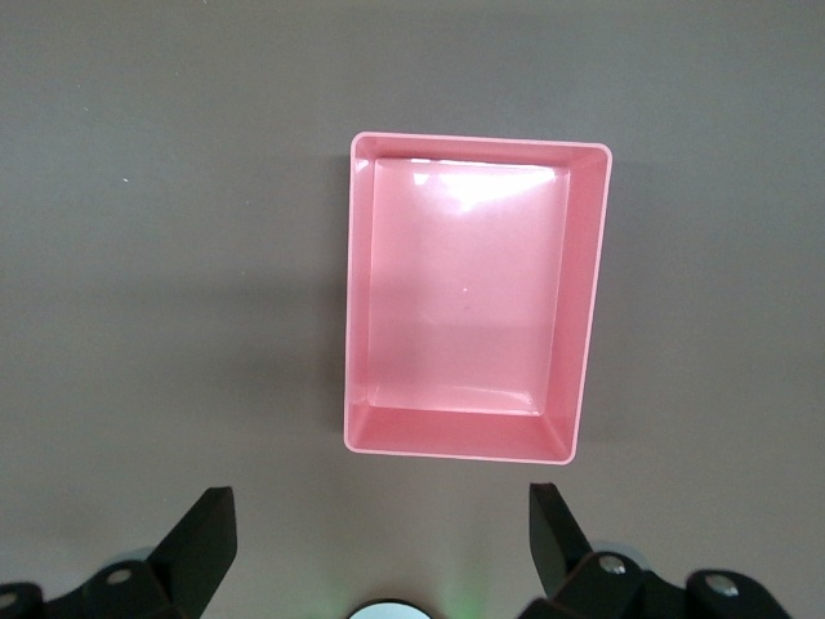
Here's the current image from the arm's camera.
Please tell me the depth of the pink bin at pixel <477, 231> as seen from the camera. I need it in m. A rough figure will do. Around 0.57 m.
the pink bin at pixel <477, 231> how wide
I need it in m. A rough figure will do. 0.25 m
